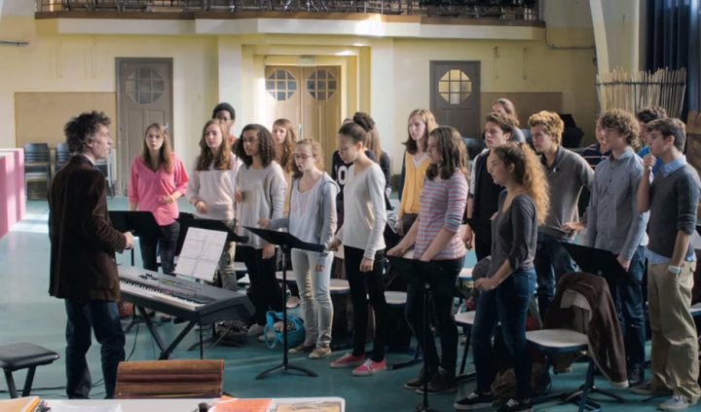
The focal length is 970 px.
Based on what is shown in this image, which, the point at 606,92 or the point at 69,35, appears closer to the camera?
the point at 606,92

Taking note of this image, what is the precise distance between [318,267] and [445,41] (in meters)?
13.4

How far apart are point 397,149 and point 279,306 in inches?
473

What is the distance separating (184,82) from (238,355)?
12163 mm

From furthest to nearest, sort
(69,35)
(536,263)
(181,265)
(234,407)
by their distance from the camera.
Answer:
(69,35) > (536,263) > (181,265) > (234,407)

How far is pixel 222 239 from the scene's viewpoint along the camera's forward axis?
5.91m

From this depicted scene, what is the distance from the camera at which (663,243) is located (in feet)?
19.4

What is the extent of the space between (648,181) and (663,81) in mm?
8207

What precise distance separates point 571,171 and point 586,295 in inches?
51.5

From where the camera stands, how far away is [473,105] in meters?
19.9

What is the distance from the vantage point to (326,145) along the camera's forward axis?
64.9ft

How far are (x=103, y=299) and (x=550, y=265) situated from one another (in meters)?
3.28

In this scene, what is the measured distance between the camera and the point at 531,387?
20.0ft

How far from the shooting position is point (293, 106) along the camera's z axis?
19438 mm

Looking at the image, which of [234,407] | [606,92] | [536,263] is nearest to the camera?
[234,407]

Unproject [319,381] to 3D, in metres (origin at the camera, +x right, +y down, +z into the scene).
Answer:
(-0.21, 1.20, 6.66)

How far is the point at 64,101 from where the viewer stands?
1853cm

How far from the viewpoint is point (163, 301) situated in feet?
18.6

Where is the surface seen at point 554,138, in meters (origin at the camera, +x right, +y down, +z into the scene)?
(1.43, -0.47, 6.82)

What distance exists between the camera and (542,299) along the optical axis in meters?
7.20

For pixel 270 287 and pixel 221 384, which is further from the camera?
pixel 270 287

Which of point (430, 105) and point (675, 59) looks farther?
point (430, 105)

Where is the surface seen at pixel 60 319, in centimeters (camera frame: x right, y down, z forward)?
(-255, 100, 855)
